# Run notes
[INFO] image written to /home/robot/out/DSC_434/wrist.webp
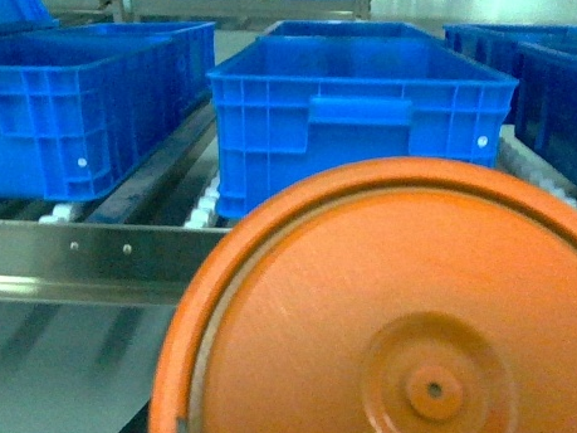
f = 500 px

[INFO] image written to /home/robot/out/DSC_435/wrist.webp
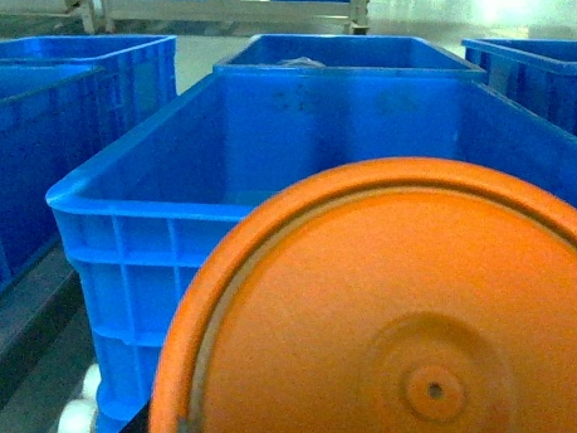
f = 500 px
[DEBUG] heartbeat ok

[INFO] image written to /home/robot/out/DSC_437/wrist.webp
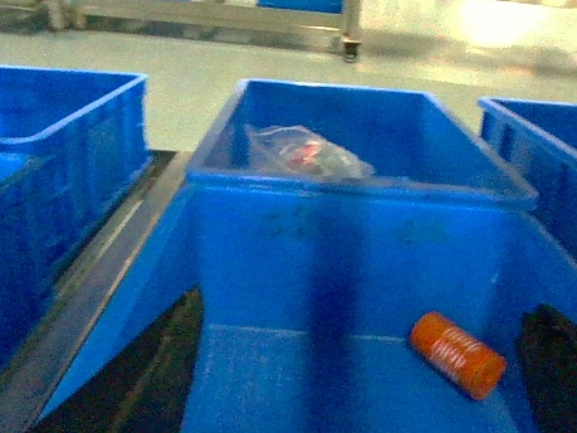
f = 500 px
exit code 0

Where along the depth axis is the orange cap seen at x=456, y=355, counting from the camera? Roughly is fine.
46 centimetres
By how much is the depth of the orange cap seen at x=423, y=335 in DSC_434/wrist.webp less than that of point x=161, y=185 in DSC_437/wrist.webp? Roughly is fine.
70 centimetres
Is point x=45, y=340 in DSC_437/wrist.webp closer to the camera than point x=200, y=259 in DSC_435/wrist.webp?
no
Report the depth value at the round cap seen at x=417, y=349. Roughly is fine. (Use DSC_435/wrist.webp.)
10 centimetres
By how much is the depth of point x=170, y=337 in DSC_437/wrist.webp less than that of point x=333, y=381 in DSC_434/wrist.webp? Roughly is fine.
4 centimetres
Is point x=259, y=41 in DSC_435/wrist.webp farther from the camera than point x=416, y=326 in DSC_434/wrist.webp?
yes
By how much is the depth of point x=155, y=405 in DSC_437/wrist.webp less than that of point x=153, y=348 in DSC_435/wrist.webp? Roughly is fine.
19 centimetres
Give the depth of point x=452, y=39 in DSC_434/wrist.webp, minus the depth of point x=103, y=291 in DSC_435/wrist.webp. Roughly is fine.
95 centimetres
